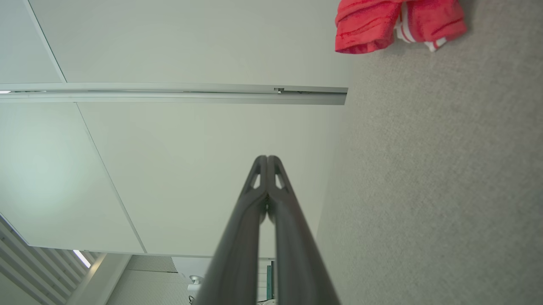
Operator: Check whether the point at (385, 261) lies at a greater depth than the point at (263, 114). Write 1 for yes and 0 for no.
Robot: 0
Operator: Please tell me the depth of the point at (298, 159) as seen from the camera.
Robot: 89.9cm.
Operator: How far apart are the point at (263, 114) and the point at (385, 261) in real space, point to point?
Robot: 63.0cm.
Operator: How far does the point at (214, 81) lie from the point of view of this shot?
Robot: 72.9cm.
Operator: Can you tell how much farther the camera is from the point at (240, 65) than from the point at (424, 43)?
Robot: 50.9cm.
